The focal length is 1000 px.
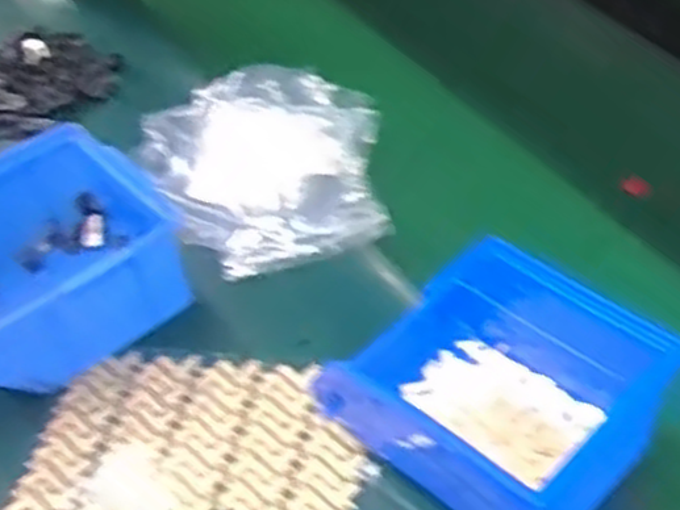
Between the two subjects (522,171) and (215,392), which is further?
(522,171)

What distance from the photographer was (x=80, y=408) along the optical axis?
20.90 inches

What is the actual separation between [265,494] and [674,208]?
55.3 centimetres

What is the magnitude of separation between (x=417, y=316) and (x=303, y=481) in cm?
10.0

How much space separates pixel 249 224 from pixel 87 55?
271mm

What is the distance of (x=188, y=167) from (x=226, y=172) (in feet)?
0.085

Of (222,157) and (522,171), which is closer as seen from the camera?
(222,157)

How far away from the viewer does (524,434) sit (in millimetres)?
468

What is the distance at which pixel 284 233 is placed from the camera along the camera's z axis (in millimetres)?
581

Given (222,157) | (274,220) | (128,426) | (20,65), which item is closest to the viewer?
(128,426)

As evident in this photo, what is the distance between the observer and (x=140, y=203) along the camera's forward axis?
624 mm

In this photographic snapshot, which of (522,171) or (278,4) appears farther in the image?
(278,4)

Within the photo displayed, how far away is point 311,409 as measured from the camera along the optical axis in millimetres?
512

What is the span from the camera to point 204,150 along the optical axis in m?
0.643

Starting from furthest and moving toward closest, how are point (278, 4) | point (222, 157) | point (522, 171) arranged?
1. point (278, 4)
2. point (522, 171)
3. point (222, 157)

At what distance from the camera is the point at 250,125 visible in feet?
2.173

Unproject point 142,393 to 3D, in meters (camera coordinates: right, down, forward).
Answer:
(-0.102, 0.073, 0.530)

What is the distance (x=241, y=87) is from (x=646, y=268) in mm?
450

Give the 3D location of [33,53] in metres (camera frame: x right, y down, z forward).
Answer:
(-0.220, -0.145, 0.754)

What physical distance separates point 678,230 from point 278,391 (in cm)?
51.3

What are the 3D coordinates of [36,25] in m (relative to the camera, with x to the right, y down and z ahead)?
(-0.238, -0.181, 0.826)

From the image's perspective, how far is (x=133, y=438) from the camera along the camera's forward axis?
1.692 feet

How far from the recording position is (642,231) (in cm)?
89.2
